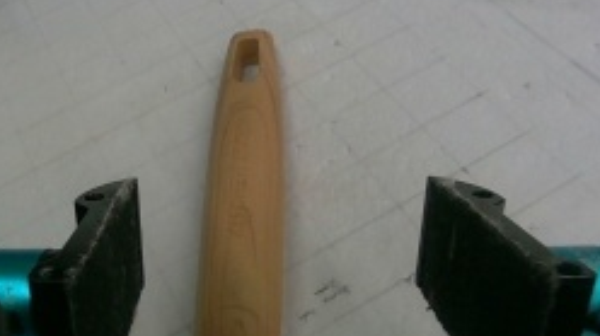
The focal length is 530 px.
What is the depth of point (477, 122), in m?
0.17
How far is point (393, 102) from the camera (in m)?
0.17
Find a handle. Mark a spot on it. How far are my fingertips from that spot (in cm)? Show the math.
Where the fingertips would meet: pixel (269, 227), depth ≈ 11.2 cm
Handle: pixel (243, 226), depth ≈ 14.3 cm
Ahead = object depth − fingertip depth = 14.3 − 11.2 = 3.1 cm
Right of the fingertips ≈ -0.5 cm
Down from the fingertips ≈ 0.1 cm
Straight-line distance = √(ahead² + right² + down²) = √(3.1² + (-0.5)² + 0.1²) = 3.1 cm
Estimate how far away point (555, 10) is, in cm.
18.4
